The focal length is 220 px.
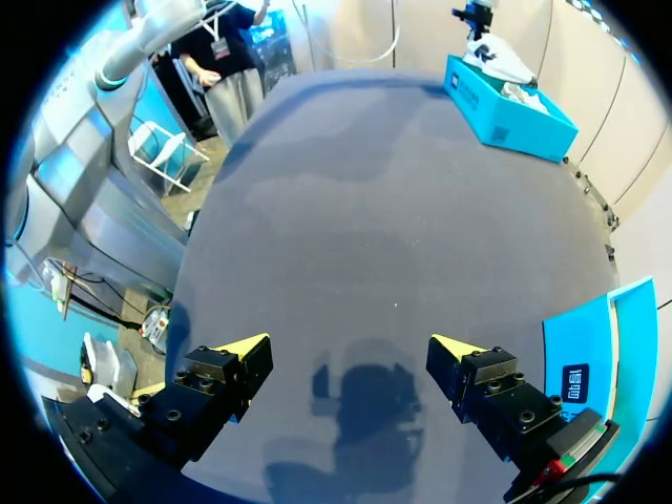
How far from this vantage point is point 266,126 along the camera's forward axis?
509 millimetres

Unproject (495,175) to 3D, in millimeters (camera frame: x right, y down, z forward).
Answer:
(299, -171, 366)

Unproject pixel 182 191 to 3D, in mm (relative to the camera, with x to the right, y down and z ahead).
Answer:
(-1648, -650, 1619)

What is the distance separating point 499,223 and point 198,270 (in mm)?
543

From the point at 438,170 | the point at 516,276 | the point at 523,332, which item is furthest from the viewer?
the point at 438,170

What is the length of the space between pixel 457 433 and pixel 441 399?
2.43 inches

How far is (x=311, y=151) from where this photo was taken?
429mm

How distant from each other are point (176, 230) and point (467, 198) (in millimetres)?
882

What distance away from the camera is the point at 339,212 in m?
0.354

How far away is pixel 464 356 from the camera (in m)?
0.076

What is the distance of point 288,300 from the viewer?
0.299 metres

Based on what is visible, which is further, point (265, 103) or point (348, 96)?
point (265, 103)

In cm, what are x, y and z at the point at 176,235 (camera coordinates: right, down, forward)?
(-62.0, -8.0, 60.4)

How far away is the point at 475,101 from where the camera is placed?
1.255ft

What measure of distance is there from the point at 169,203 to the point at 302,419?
232.4 centimetres

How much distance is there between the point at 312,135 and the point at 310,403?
0.524 metres

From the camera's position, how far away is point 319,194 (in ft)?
1.225

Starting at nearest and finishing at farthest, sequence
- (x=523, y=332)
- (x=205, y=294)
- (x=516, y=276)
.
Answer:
(x=523, y=332)
(x=516, y=276)
(x=205, y=294)

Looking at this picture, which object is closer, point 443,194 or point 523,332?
point 523,332

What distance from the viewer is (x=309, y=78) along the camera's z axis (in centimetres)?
66.6

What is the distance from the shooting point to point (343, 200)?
364 mm

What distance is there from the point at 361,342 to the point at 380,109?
553 millimetres
